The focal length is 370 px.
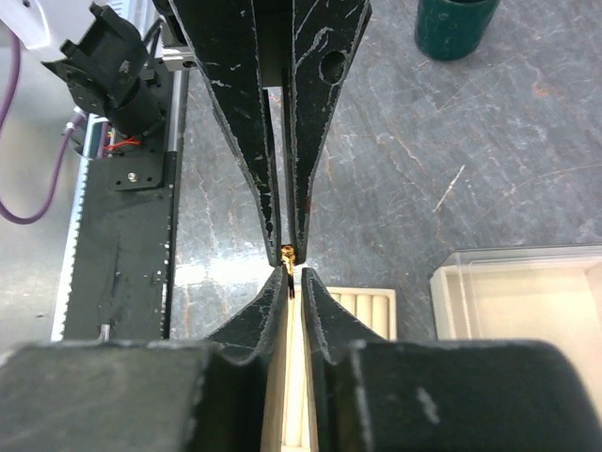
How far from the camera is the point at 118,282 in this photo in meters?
0.411

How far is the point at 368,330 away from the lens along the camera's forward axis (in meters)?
0.086

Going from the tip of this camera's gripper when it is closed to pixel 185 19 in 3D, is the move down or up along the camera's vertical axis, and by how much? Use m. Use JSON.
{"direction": "up", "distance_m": 0.072}

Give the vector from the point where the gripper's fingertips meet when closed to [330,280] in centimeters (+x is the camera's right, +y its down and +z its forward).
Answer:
(3.5, 3.5, 23.7)

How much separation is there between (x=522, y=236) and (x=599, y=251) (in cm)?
8.5

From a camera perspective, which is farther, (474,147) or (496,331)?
(474,147)

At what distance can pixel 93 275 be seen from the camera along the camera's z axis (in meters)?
0.417

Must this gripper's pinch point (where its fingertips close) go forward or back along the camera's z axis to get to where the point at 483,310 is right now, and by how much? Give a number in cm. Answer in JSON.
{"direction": "forward", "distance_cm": 17.0}

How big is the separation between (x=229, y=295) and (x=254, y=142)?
301 mm

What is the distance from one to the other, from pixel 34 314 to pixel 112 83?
272 millimetres

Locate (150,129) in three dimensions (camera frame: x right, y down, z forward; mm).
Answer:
(-186, -122, 459)

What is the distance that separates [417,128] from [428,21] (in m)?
0.123

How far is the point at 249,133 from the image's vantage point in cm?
11.6

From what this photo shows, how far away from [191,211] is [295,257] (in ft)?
1.029

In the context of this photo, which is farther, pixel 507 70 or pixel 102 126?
pixel 102 126

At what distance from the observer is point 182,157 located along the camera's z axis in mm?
467

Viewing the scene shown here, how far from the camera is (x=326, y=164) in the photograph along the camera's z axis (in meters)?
0.433

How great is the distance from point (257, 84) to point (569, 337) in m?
0.336

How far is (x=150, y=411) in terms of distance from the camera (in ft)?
0.110

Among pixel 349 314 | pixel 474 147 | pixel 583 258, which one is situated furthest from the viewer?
pixel 474 147

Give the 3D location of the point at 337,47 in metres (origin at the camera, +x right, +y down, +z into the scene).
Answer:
(0.010, -0.050, 0.101)

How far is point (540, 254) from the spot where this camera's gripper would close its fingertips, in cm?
24.9

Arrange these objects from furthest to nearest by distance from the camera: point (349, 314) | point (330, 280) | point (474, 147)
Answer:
point (474, 147) → point (330, 280) → point (349, 314)

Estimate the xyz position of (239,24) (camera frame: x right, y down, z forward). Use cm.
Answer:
(-1.5, -5.2, 9.4)

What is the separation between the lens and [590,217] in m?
0.375

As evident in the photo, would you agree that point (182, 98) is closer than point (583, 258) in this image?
No

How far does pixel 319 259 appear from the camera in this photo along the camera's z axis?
39.6cm
